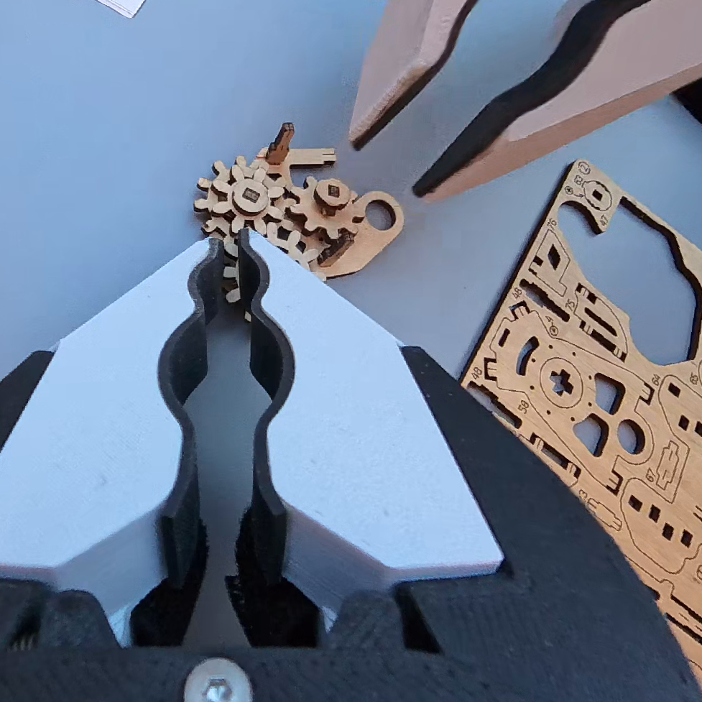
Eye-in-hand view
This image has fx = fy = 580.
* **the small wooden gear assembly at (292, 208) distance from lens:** 6 inches
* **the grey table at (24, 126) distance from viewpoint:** 5 inches
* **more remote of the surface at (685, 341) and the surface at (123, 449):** The surface at (685, 341)
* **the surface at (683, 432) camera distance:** 8 inches
